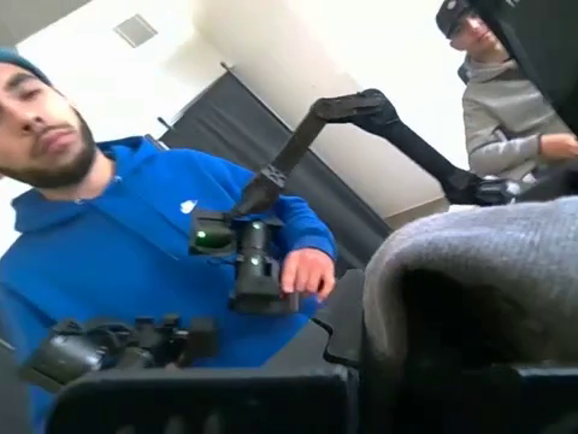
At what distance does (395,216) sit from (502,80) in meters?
2.512

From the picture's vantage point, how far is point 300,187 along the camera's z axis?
2.215m

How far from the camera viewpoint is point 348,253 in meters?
2.270

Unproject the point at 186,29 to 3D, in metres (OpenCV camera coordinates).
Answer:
(-0.859, -1.580, 3.393)

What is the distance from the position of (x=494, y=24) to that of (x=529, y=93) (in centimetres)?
102.8

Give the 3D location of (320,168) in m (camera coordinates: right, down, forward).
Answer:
(0.189, -0.280, 2.243)

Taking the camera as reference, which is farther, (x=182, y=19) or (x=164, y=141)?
(x=182, y=19)

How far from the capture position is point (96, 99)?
315.4 cm

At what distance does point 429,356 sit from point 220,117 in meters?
2.181

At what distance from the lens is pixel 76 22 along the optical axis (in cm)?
320.4

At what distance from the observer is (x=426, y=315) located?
72mm

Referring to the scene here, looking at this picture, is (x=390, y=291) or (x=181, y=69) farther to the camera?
(x=181, y=69)

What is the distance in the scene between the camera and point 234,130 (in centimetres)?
214.7

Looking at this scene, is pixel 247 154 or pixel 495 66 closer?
pixel 495 66

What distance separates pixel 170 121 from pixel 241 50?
1.507 m

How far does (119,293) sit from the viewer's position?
0.684m

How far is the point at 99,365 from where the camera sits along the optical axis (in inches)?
17.19
